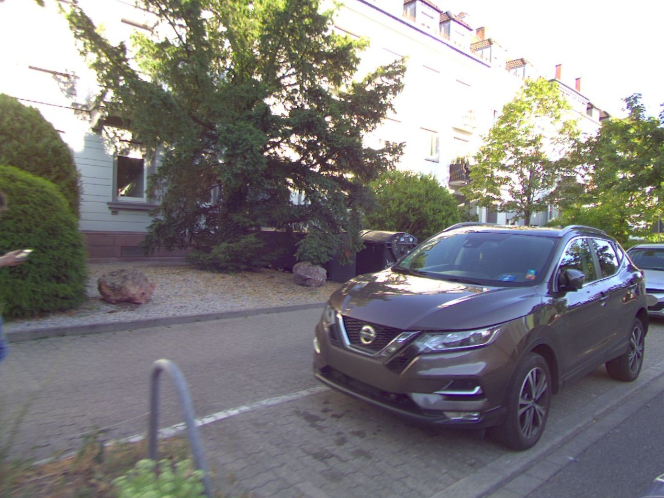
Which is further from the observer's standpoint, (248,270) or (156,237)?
(156,237)

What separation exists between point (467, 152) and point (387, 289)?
24.9 meters

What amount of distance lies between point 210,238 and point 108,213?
148 inches

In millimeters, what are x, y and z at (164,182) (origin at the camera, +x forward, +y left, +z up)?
(9212, 3335, 1280)

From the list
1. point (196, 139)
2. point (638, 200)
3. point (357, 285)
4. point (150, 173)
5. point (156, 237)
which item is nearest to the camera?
point (357, 285)

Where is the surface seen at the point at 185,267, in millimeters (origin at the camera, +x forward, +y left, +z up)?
(11083, 3490, -435)

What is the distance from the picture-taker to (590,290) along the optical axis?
170 inches

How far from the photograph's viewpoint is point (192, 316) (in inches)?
280

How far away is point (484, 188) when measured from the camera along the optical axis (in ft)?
75.4

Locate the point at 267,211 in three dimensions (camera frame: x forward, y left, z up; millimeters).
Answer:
(10634, 1472, 802)

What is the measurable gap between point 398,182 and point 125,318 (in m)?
12.0

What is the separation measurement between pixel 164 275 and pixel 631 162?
1258 cm

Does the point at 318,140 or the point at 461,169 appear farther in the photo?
the point at 461,169

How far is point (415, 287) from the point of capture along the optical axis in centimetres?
388

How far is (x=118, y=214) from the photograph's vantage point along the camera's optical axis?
13375mm

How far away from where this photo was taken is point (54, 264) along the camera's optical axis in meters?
6.38

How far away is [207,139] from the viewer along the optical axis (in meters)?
10.6

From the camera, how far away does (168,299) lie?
808cm

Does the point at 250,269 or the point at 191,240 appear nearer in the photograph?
the point at 250,269

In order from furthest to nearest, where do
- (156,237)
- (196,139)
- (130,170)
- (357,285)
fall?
(130,170) → (156,237) → (196,139) → (357,285)

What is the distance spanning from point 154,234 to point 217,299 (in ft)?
12.3

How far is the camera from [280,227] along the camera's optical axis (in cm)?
1269

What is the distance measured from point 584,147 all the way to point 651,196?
38.7ft
